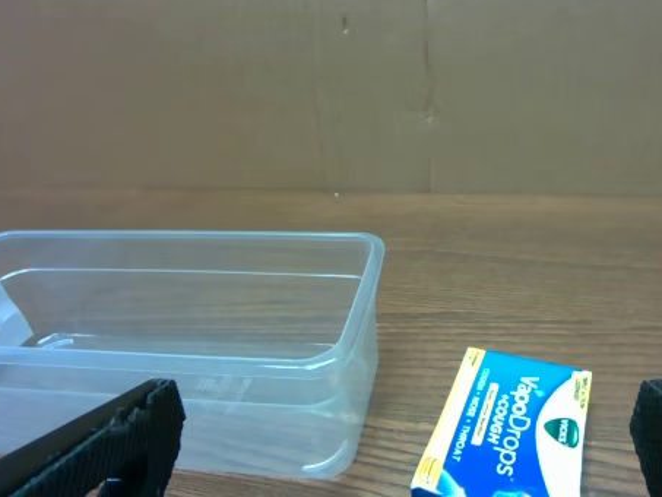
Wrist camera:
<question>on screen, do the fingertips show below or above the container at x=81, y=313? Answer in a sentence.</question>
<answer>The fingertips appear below the container at x=81, y=313 in the photo.</answer>
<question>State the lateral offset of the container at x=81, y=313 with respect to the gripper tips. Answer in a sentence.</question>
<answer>Lining my fingers up with the container at x=81, y=313 takes a sideways move of 27.6 centimetres left.</answer>
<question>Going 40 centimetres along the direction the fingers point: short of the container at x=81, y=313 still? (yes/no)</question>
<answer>No.</answer>
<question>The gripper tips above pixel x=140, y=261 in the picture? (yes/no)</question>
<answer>No.</answer>
